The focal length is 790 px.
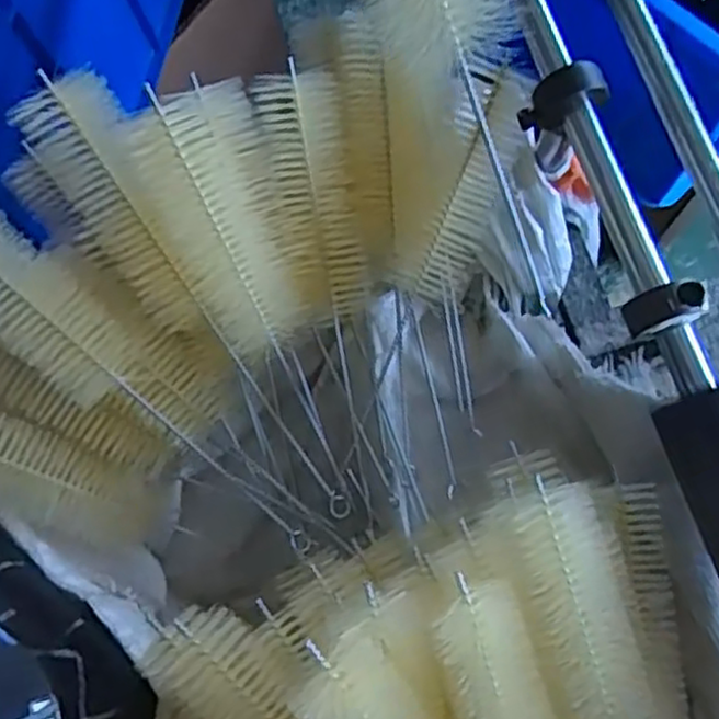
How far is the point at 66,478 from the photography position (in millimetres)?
390

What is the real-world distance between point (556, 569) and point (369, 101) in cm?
24.2

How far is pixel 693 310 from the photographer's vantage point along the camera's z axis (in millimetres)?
324

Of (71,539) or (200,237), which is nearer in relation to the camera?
(200,237)

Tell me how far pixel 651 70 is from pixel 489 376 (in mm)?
174

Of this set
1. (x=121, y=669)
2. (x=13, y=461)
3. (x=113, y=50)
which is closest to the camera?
(x=121, y=669)

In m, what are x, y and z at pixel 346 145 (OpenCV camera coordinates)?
(-0.006, -0.107, 0.395)

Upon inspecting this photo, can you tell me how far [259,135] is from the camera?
374 millimetres

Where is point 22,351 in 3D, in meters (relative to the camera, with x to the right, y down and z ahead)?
(-0.152, -0.004, 0.361)

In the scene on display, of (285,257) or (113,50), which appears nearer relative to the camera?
(285,257)

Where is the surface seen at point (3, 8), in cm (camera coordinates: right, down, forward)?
(-20.9, -20.7, 47.2)

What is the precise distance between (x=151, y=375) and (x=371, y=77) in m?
0.18

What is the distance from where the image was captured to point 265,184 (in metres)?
0.38

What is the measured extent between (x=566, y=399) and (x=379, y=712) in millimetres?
205

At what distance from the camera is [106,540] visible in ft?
1.32

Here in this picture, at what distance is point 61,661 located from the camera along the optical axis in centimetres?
32.2

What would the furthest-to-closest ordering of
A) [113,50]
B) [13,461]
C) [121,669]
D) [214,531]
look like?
[113,50] > [214,531] > [13,461] > [121,669]

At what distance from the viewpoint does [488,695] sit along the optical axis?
27.8cm

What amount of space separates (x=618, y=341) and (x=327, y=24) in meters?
0.23

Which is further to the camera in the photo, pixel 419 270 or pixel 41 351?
pixel 419 270

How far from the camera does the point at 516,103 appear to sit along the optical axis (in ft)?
1.25

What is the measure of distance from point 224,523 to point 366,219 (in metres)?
0.20

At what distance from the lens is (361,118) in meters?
0.40
